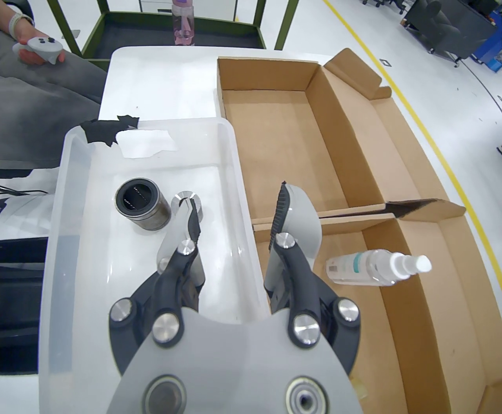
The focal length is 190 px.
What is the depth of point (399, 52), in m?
2.04
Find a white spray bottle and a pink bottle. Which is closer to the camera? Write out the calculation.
White spray bottle: at (376, 267), depth ≈ 19.4 cm
Pink bottle: at (182, 24), depth ≈ 63.4 cm
Depths: 19.4 < 63.4
Closer: white spray bottle
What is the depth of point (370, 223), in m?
0.27
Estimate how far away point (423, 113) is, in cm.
158.7
